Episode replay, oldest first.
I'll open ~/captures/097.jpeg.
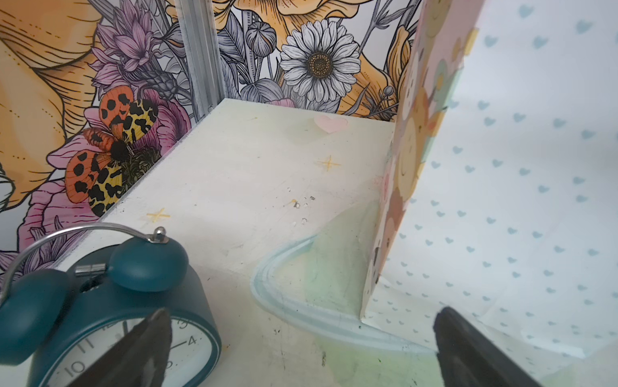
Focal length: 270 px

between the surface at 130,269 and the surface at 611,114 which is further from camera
The surface at 130,269.
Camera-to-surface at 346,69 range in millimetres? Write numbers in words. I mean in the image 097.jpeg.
Four hundred nine millimetres.
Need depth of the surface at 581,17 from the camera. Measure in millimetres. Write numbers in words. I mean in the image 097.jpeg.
Sixty-nine millimetres.
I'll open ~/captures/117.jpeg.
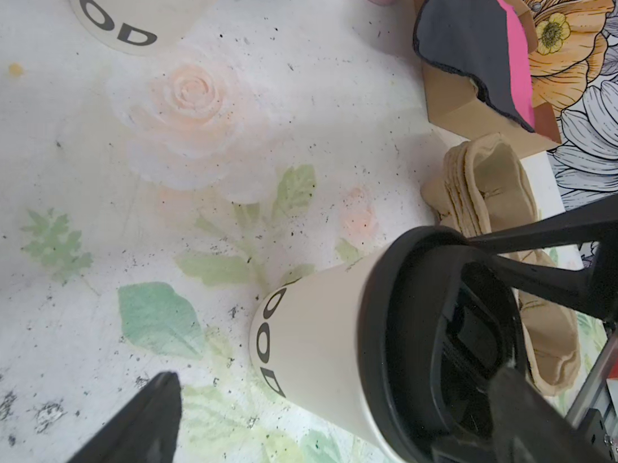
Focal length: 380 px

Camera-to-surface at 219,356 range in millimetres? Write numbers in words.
Two hundred thirty-three millimetres.
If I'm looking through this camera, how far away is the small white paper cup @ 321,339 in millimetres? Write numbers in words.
One hundred seventy-seven millimetres.
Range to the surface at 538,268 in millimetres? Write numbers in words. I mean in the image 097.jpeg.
One hundred twenty-two millimetres.
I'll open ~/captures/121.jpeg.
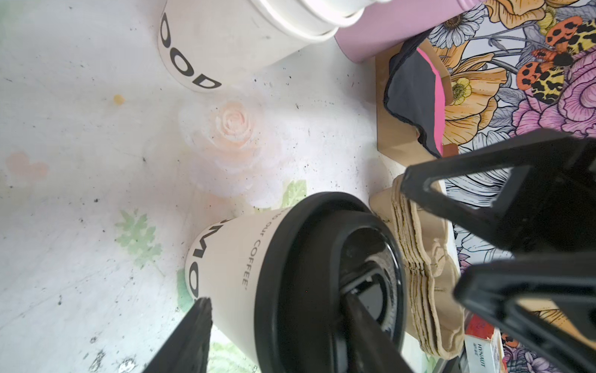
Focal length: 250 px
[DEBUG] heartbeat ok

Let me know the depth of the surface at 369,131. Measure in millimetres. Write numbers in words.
Three hundred eighty-three millimetres.
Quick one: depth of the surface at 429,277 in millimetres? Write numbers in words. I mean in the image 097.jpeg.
One hundred forty-six millimetres.
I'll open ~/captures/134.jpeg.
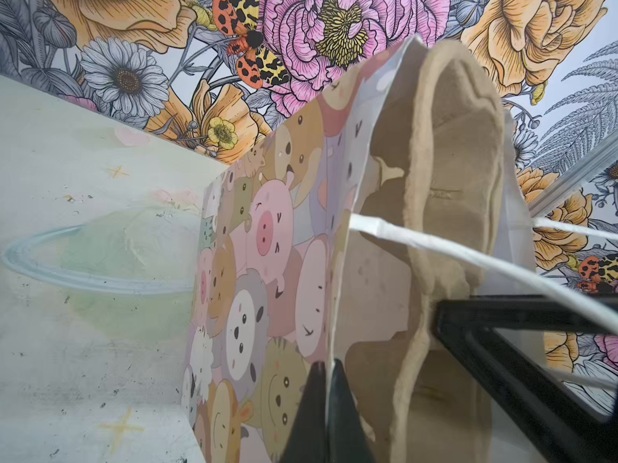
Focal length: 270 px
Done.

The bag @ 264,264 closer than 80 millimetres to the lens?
No.
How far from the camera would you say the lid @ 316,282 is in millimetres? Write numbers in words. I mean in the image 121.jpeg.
Ninety-eight millimetres.
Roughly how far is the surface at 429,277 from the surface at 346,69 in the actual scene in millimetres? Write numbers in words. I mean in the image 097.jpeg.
Three hundred forty-five millimetres.
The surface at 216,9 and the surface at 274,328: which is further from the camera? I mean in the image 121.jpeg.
The surface at 216,9.
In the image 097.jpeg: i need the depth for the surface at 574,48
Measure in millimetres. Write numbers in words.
Seventy-three millimetres.
